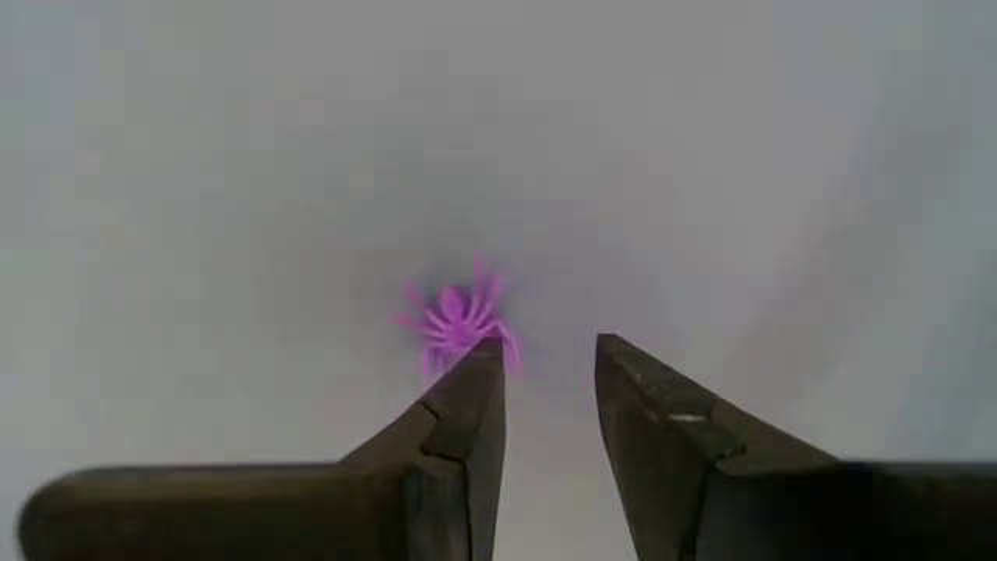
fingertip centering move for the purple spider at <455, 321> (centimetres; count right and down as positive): [-2, 0]
